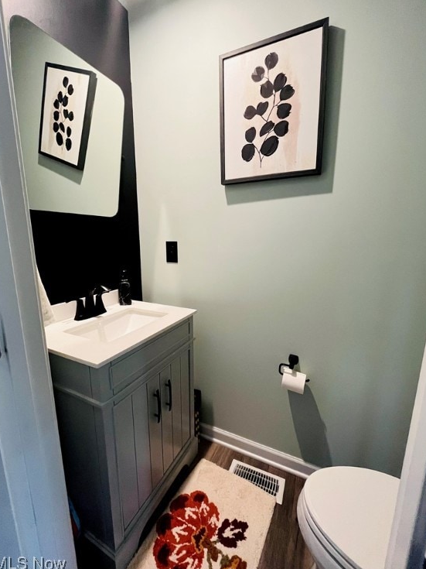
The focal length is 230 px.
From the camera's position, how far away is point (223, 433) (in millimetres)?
1516

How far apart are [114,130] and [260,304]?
51.0 inches

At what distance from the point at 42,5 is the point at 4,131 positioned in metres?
1.05

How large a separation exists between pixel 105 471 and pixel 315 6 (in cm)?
199

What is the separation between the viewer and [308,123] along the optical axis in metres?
1.02

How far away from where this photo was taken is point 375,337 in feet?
3.46

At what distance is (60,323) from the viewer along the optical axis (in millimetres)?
1110

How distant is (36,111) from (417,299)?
1.80 m

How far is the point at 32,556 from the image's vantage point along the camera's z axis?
1.96 ft

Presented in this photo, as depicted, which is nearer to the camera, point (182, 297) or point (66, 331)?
point (66, 331)

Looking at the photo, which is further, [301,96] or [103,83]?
[103,83]

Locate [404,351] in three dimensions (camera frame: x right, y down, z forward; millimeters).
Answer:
(823, 285, 1007)

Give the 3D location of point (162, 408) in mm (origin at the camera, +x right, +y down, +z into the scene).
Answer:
(-234, 574, 1084)

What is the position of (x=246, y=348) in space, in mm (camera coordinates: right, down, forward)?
(194, 375, 1366)

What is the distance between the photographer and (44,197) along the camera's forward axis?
1044 millimetres

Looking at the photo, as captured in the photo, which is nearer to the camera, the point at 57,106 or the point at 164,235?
the point at 57,106

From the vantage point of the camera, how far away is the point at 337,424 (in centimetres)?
119

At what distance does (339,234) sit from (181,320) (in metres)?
0.84

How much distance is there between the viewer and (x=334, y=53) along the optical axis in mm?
960

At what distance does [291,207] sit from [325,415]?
3.52ft

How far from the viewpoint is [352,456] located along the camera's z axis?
1.19 meters
